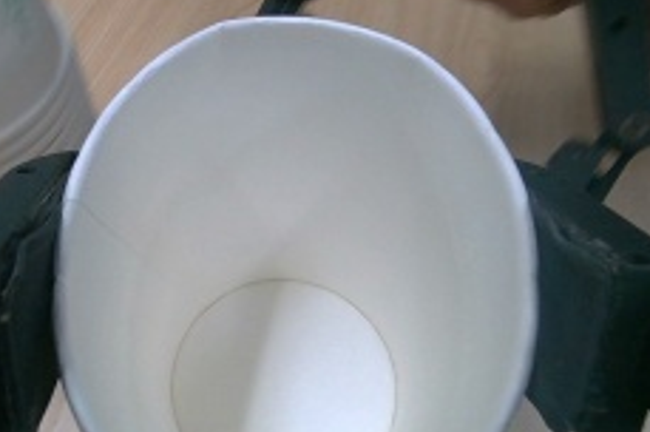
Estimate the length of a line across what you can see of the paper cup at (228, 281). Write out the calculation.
Actual size ≈ 6.6 cm
Endpoints: (58, 281), (535, 281)
Size in pixels = 535 − 58 = 477 px
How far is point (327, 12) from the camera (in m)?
0.325
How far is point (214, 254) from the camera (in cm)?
13.5
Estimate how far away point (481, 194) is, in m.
0.093
